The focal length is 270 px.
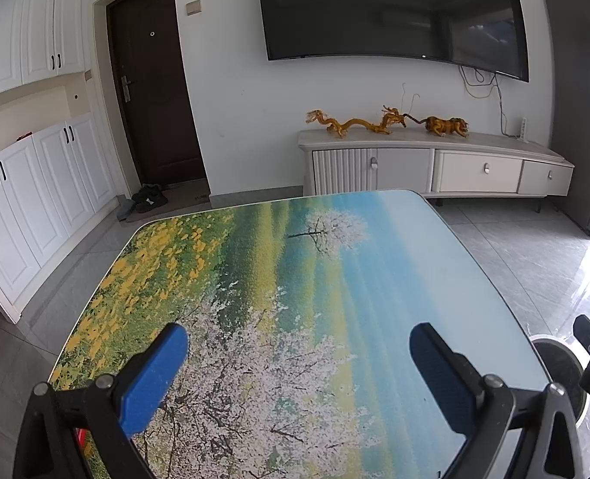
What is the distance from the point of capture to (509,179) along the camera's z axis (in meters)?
1.093

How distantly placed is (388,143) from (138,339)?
1.147 m

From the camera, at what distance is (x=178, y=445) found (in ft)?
0.521

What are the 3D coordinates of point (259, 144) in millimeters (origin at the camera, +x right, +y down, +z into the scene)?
(-195, -528, 1400)

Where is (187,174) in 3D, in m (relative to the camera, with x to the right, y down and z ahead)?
(-0.948, -0.578, 2.157)

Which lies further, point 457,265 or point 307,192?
point 307,192

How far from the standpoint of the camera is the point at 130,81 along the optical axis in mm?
1687

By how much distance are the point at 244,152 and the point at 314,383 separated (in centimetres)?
140.7

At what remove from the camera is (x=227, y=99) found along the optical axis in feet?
4.139

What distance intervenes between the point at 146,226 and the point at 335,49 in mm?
1155

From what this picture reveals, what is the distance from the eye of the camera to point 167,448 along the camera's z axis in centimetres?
15.4

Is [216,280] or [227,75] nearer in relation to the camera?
[216,280]

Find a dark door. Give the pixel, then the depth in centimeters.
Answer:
(153,84), 171.5 centimeters

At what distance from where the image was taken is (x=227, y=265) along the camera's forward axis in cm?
36.4

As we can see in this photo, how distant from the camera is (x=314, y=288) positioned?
30.5 centimetres

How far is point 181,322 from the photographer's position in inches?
11.06

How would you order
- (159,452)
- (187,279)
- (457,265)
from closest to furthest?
(159,452)
(457,265)
(187,279)

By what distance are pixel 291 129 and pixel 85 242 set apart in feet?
5.596
